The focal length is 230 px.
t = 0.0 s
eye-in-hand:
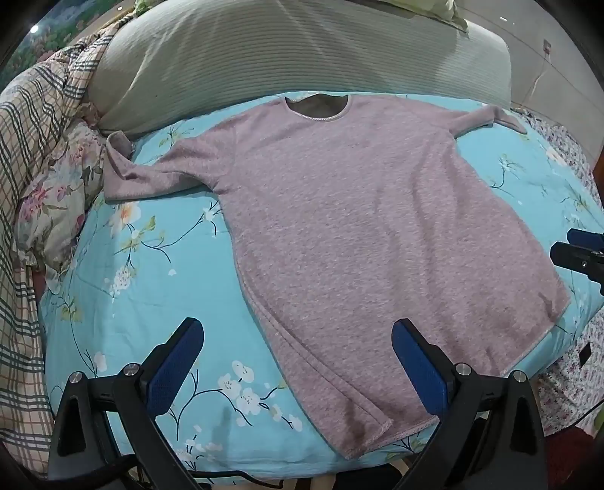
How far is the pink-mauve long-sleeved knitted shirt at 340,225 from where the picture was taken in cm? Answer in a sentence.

It's roughly 28.9 centimetres from the lens.

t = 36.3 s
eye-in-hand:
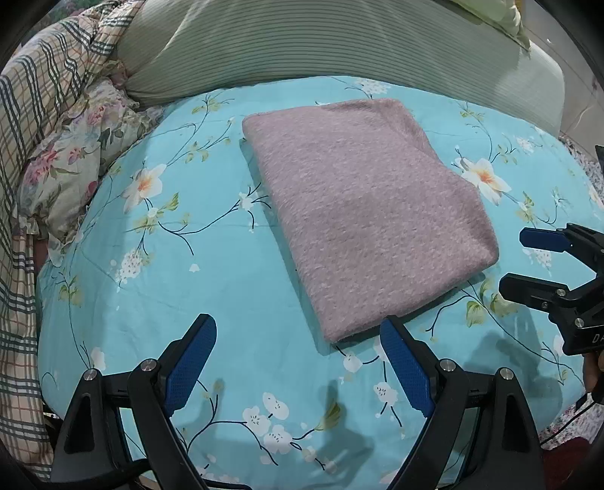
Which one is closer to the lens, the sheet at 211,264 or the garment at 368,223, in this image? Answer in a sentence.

The garment is the nearer one.

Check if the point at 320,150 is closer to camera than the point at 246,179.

yes

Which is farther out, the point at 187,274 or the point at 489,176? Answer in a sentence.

The more distant is the point at 489,176.

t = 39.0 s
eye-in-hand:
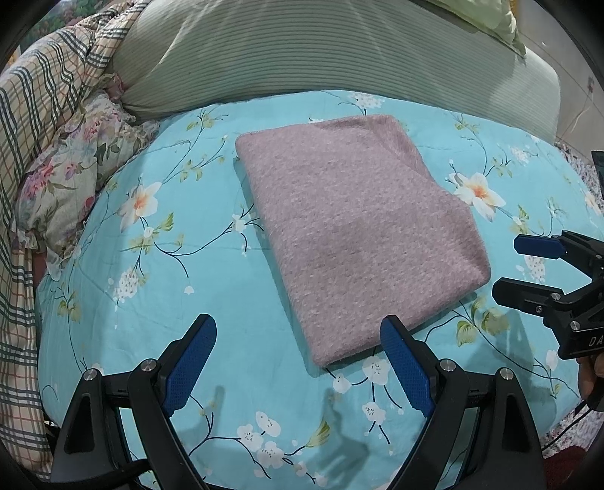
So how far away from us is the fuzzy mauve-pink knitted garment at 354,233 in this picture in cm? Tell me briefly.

21.8 centimetres from the camera.

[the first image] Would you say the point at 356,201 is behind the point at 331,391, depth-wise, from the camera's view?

yes

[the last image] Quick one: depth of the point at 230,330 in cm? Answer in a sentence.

The camera is 22.2 centimetres from the point at 230,330.

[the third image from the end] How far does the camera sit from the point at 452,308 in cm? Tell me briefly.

Maybe 21.0 centimetres.

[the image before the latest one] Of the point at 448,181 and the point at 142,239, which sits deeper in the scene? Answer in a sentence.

The point at 142,239 is the farther one.

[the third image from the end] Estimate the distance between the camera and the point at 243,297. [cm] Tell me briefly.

Depth: 26.7 centimetres.

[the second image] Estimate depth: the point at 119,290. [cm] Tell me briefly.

Approximately 23.6 centimetres.

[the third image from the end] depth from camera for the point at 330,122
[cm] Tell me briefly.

Approximately 39.2 centimetres.

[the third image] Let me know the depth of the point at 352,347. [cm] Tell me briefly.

Estimated at 17.7 centimetres.

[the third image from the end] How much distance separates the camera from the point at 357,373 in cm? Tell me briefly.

Roughly 19.1 centimetres.

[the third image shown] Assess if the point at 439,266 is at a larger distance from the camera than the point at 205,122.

no

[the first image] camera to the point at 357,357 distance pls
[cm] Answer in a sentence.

I'd estimate 20.2 centimetres.

